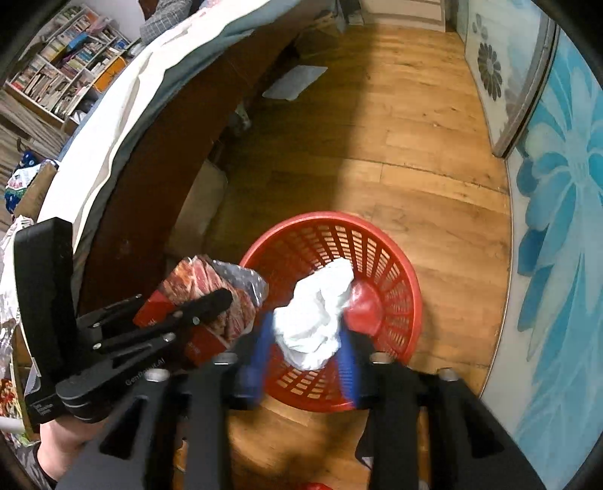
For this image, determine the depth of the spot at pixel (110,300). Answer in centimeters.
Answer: ~25.0 cm
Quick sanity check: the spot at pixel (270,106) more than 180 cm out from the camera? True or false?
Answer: False
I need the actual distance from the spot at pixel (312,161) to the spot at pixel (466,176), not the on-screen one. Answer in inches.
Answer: ~18.0 in
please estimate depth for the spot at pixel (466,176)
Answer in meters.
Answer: ~0.498 m
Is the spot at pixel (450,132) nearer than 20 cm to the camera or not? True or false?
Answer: False
